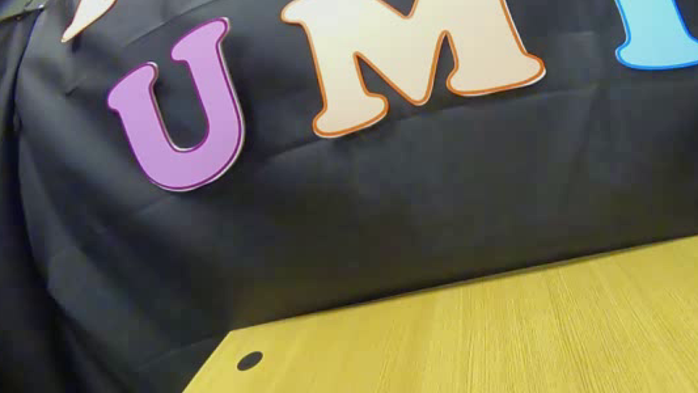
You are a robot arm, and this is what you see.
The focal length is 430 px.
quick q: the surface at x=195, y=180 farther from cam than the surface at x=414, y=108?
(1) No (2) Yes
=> 2
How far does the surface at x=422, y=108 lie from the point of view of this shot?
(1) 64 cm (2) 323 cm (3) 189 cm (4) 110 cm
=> 1
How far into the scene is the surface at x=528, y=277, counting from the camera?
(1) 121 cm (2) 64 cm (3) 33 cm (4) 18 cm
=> 2
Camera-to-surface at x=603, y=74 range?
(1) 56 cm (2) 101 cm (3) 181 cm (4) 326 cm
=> 1
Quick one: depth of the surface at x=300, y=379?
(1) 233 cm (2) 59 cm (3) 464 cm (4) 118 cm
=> 2
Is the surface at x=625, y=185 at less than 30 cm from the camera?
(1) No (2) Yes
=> 1
